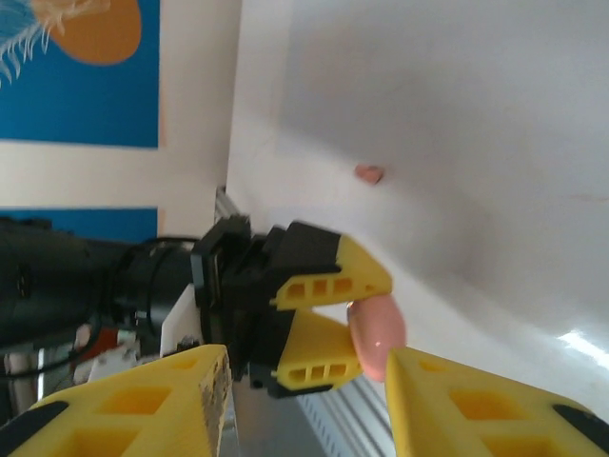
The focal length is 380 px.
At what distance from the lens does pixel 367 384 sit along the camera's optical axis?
34.5cm

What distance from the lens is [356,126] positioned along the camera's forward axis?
34.9cm

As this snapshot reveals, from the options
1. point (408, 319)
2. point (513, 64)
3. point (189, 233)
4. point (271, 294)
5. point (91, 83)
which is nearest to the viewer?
point (271, 294)

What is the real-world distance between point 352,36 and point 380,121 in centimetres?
9.7

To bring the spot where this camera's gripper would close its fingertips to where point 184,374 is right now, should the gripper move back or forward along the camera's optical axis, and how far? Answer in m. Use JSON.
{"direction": "back", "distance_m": 0.020}

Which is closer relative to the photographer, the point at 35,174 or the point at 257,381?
the point at 257,381

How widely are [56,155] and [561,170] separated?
763 mm

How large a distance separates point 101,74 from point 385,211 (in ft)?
1.97

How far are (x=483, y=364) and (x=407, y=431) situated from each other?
18.7 centimetres

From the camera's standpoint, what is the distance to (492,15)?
0.723 feet

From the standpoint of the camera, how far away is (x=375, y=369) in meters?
0.19

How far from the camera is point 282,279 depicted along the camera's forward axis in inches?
7.27

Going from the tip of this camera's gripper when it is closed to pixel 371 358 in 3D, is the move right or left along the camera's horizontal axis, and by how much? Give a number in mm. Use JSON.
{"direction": "right", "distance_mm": 33}

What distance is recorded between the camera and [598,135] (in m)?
0.17

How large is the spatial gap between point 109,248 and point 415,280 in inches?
8.33

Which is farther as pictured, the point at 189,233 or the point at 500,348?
the point at 189,233

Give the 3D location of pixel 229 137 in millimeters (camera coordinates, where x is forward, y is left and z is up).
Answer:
(797, 155, 194)

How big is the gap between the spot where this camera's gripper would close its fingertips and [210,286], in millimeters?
105

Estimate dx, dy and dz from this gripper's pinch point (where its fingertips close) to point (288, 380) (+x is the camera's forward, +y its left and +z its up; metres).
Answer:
(0.117, 0.009, -0.052)

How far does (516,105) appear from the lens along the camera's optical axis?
208mm

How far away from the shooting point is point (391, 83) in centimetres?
30.3

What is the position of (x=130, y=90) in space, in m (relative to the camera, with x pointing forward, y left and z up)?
(0.683, 0.316, 0.253)

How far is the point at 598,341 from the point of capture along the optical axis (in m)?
0.18

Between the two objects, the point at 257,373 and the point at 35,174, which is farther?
the point at 35,174

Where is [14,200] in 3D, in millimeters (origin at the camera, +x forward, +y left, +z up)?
(679, 528, 52)

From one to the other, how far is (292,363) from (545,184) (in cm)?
16.7

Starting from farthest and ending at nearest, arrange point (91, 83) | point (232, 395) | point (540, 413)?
1. point (232, 395)
2. point (91, 83)
3. point (540, 413)
